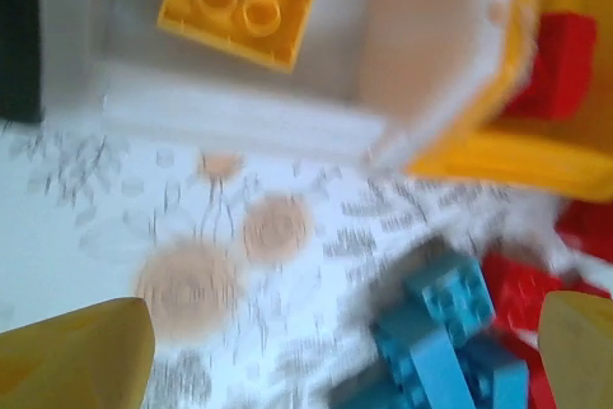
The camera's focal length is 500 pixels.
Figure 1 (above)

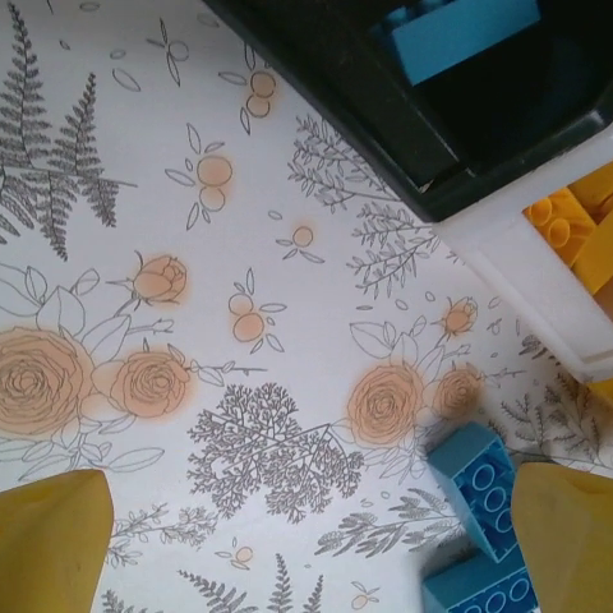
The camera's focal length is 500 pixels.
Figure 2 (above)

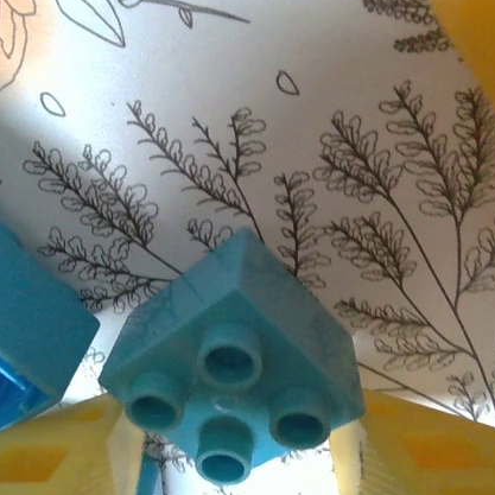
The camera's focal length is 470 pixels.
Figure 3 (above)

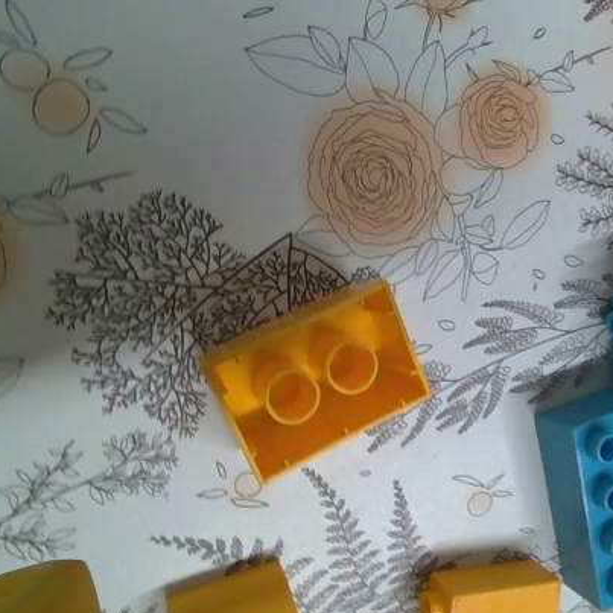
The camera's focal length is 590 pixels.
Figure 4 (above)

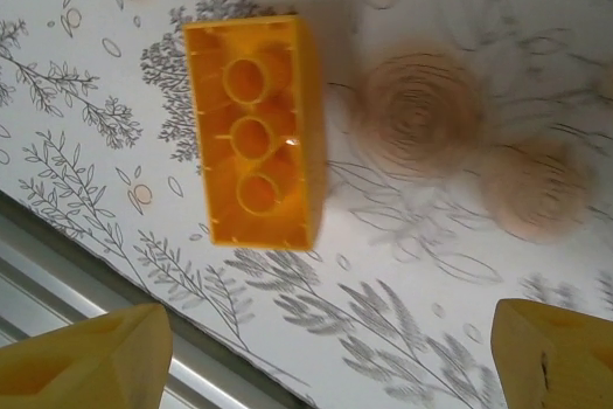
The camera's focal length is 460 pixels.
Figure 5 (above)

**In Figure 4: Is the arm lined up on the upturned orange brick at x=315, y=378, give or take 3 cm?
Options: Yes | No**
Yes

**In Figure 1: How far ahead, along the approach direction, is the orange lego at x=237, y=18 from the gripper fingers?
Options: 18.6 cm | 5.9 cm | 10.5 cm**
10.5 cm

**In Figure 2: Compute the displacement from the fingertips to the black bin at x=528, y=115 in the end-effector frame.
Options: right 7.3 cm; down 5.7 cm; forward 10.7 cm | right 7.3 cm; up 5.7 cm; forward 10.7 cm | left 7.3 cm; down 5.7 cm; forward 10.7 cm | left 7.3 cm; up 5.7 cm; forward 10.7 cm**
right 7.3 cm; up 5.7 cm; forward 10.7 cm

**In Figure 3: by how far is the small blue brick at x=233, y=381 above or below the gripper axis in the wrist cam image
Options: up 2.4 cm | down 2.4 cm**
up 2.4 cm

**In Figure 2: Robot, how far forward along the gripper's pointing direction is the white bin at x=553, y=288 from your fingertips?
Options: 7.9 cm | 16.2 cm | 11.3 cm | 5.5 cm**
11.3 cm

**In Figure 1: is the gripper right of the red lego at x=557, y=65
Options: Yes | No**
No

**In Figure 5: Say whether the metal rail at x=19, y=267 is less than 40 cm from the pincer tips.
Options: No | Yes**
Yes

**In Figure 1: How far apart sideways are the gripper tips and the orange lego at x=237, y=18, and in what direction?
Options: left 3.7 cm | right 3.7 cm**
left 3.7 cm

